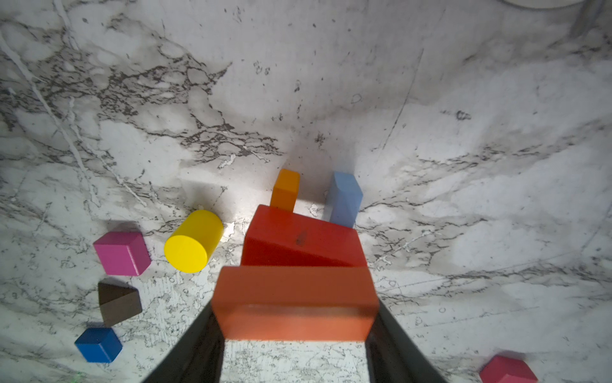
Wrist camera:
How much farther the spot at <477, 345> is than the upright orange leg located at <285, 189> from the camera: 7.7 cm.
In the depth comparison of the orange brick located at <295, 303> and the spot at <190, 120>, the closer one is the orange brick located at <295, 303>.
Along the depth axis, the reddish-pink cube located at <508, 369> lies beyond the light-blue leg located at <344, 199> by 7.2 cm.
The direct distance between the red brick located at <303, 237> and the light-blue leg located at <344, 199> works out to 3.2 cm.
